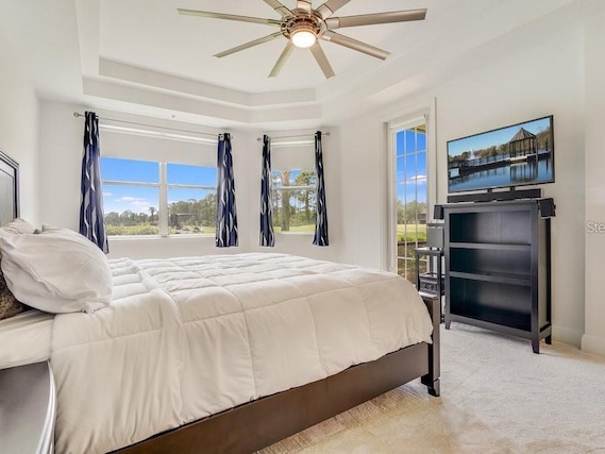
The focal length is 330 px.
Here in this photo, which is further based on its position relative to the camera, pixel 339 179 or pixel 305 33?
pixel 339 179

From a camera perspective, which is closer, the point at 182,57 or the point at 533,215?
the point at 533,215

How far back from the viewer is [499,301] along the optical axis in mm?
3061

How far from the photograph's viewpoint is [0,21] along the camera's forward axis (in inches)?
89.1

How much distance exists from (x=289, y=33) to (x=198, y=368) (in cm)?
220

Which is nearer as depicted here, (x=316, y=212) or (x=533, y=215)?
(x=533, y=215)

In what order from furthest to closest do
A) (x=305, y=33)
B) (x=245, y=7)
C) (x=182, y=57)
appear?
(x=182, y=57), (x=245, y=7), (x=305, y=33)

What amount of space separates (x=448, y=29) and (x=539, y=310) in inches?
101

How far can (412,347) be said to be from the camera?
6.04ft

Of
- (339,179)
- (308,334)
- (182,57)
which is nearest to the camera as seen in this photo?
(308,334)

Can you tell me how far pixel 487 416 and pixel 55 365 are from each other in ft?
6.30

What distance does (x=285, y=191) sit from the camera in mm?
5382

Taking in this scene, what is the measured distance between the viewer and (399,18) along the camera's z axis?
2.16 metres

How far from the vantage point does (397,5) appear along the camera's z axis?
2820 mm

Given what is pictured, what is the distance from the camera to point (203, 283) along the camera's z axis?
1.62 meters

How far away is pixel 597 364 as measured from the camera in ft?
7.32

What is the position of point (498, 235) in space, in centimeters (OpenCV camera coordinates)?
(185, 8, 304)

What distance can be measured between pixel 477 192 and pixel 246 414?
9.55 feet

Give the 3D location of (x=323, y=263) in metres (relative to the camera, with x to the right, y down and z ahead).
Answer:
(0.16, 0.26, 2.36)

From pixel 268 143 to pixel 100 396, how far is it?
456cm

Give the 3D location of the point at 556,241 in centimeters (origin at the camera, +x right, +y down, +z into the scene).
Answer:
(218, 13, 275)

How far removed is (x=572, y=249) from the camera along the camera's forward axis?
2654 mm

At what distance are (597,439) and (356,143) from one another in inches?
158
